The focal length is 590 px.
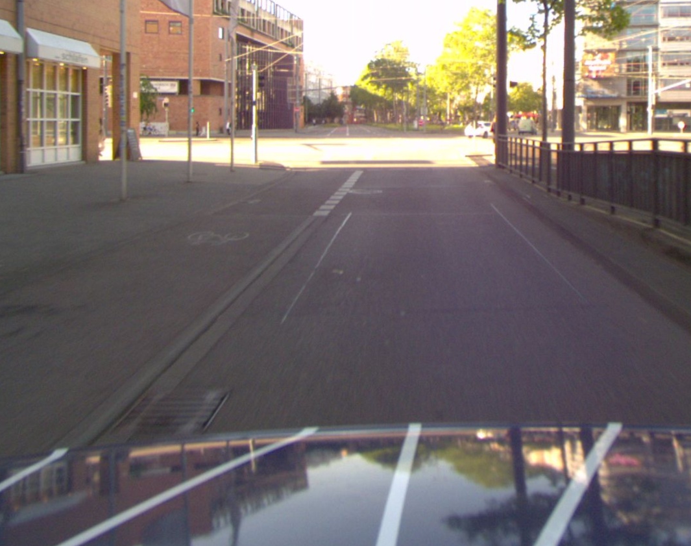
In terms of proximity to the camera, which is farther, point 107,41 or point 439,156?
point 439,156

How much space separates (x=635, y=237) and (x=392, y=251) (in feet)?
9.70

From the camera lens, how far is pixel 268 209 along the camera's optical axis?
1173 centimetres

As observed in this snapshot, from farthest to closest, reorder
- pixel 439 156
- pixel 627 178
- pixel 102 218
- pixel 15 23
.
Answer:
pixel 439 156 → pixel 15 23 → pixel 102 218 → pixel 627 178

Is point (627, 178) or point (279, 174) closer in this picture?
point (627, 178)

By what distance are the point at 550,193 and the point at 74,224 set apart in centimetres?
807

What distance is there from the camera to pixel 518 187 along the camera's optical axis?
12.6m

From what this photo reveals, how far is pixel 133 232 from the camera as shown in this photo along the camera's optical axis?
9.28m

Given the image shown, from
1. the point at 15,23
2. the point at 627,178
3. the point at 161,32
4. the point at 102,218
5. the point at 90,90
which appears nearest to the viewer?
the point at 627,178

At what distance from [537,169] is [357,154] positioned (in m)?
15.6

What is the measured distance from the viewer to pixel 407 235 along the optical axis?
8714 millimetres

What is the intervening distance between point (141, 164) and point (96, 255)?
1380cm

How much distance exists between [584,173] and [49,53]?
1418cm

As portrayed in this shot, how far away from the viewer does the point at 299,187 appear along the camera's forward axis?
15.2m

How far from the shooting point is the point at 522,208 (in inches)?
407

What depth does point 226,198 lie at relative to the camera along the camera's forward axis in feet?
43.0

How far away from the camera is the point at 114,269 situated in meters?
7.18

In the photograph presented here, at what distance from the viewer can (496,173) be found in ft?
53.5

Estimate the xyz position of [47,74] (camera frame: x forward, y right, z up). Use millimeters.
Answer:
(16988, -8305, 5615)

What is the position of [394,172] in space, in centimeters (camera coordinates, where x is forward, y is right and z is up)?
(1848, 167, 316)

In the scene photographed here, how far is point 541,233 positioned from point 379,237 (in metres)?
2.41

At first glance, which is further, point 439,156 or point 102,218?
point 439,156

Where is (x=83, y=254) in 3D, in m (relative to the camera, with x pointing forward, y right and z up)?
(7.82, -3.12, 0.29)
